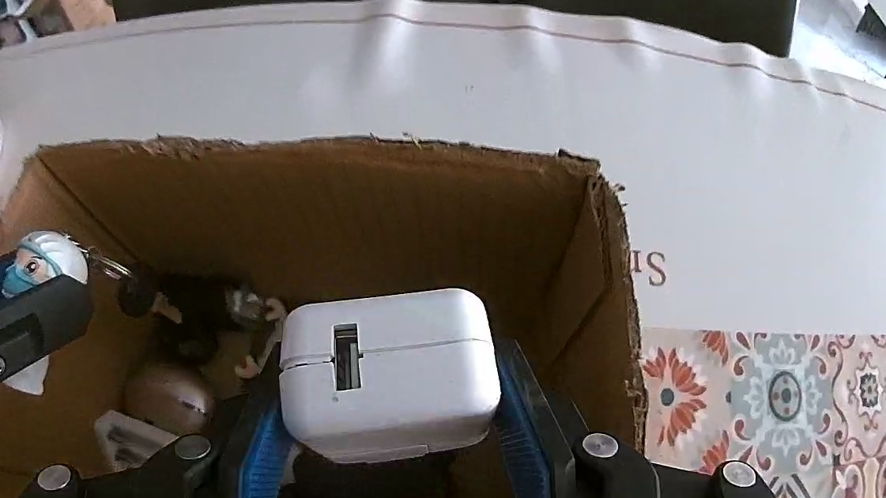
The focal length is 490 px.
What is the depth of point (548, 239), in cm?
17.4
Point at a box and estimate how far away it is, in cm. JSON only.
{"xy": [533, 242], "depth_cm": 17.8}
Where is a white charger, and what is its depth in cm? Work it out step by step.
Location: (392, 377)
Endpoints: (280, 390), (496, 365)
Size in the image = sqrt((496 - 280)^2 + (390 - 365)^2) = 217 px
Physical size ≈ 4.2 cm
Depth = focal length * physical size / size in the image = 490 * 4.2 / 217 = 9.5 cm
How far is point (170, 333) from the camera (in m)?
0.27
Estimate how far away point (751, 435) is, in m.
0.21
